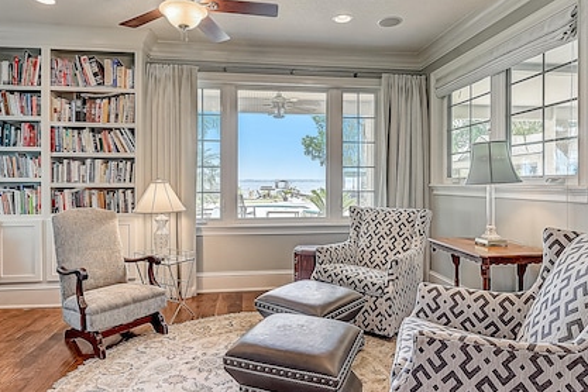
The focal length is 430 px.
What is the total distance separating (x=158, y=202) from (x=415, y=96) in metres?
2.96

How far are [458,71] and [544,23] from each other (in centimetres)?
119

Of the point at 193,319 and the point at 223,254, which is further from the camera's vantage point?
the point at 223,254

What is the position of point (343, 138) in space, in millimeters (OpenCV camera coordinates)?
(565, -645, 4989)

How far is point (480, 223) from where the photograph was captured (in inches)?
151

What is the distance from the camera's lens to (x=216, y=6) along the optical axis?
2854 millimetres

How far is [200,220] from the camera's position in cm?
473

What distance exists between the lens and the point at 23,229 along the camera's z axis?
4145 millimetres

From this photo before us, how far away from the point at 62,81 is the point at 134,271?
1984 mm

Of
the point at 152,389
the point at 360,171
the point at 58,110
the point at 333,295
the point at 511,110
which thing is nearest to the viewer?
the point at 152,389

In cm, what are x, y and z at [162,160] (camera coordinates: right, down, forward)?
(-135, -36, 448)

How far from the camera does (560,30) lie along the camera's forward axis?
2861 mm

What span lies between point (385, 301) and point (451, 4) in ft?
8.18

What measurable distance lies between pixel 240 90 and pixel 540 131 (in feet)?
9.81

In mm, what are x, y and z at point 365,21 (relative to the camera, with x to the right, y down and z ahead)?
(653, -1572, 4017)

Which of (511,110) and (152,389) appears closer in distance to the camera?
(152,389)

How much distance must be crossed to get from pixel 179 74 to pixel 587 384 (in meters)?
4.26

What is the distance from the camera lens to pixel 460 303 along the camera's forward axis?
211cm

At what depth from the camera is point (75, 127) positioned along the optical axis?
4.30m

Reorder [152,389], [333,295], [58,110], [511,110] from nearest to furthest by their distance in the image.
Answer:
1. [152,389]
2. [333,295]
3. [511,110]
4. [58,110]

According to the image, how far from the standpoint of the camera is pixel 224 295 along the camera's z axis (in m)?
4.53

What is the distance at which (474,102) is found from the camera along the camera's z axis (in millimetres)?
4065

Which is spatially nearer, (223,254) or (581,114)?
(581,114)
